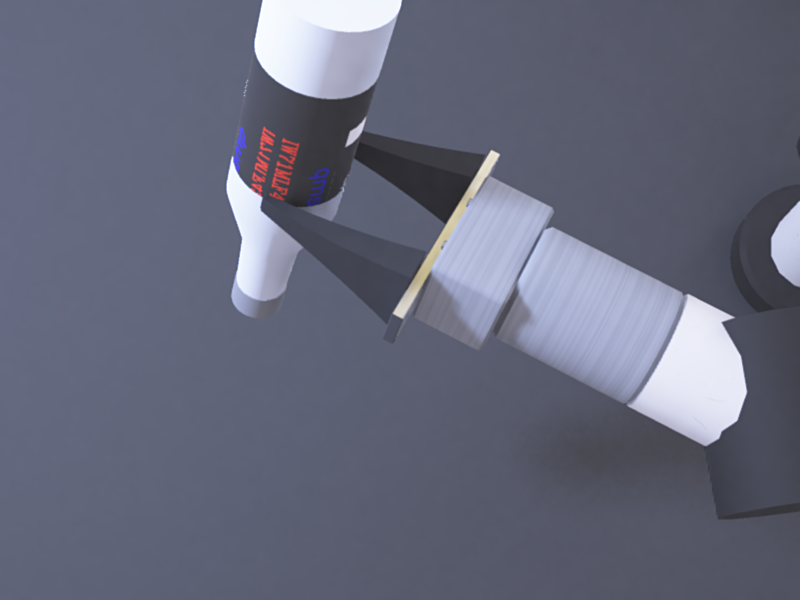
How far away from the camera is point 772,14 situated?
1024mm

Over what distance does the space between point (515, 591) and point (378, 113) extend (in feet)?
1.286

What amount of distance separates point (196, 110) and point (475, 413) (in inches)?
13.17

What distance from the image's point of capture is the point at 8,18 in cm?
102.4

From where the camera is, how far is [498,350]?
95.1cm

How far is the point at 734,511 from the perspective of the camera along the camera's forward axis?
0.583 m

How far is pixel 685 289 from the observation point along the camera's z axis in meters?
0.963

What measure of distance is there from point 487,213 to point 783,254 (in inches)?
14.99

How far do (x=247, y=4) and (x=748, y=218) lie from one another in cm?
44.3

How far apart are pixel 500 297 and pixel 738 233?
1.407 ft

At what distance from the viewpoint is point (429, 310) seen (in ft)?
1.997

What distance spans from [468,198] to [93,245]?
1.436ft

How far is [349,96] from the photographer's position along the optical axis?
56.2cm

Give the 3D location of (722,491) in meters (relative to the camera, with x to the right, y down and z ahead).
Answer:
(0.155, 0.092, 0.593)

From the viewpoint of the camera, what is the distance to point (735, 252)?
3.117 ft

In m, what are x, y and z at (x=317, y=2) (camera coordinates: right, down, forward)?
(-0.036, -0.129, 0.535)

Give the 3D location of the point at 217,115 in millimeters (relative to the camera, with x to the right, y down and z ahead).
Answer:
(-148, -150, 1001)

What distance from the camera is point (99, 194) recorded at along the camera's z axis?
3.228 ft
